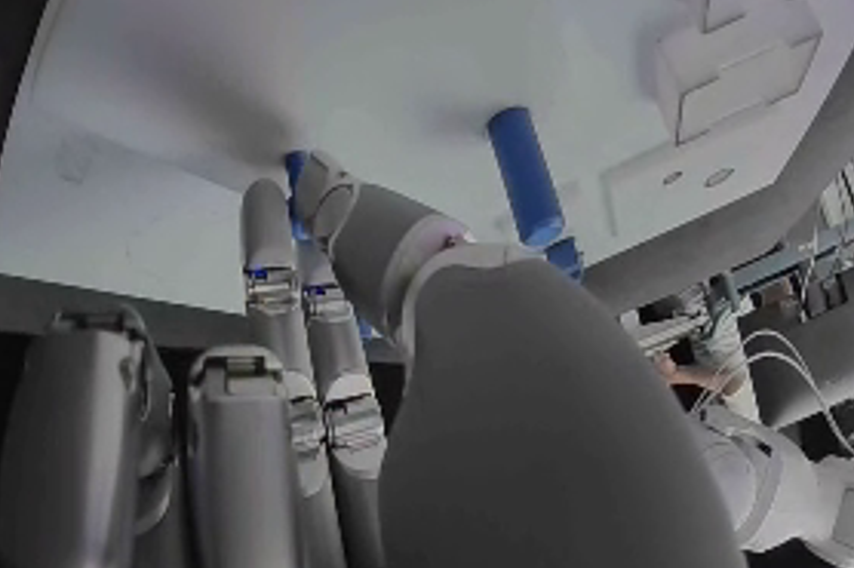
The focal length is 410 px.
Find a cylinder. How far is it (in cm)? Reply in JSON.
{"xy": [517, 145], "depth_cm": 13.3}
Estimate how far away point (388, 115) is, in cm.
13.5
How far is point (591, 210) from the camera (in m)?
0.251
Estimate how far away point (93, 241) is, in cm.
15.1
